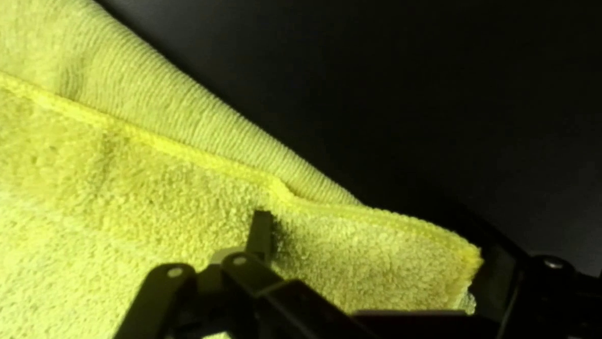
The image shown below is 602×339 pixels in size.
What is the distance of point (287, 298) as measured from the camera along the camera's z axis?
0.300 ft

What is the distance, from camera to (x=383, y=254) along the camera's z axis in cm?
15.4

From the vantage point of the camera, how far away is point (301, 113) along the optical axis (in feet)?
0.499

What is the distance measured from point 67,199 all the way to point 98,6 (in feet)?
0.277

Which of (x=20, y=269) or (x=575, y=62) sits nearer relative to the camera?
(x=575, y=62)

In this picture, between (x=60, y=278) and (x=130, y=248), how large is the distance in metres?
0.043

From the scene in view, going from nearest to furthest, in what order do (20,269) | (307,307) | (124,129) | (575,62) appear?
(307,307)
(575,62)
(124,129)
(20,269)

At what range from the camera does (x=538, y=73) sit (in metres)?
0.141

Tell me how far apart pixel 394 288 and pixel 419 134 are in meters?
0.065

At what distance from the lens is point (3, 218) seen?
177mm

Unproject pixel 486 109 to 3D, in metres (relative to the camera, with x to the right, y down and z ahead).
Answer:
(0.071, -0.023, 0.146)

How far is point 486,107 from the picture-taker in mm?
146

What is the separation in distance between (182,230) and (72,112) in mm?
69

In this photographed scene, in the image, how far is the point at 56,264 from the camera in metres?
0.179

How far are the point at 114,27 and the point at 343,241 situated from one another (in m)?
0.126

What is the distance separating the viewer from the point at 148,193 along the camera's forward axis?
16.4cm

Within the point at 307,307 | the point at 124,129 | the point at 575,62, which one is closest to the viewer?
the point at 307,307

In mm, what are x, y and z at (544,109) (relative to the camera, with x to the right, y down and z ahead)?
(93, -23, 144)

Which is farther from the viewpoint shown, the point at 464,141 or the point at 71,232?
the point at 71,232

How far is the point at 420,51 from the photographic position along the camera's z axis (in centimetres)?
14.2

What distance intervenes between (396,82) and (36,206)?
0.170 metres

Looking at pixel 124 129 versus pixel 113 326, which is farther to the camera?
pixel 113 326

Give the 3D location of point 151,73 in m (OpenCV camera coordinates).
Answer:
(-0.061, -0.039, 0.151)
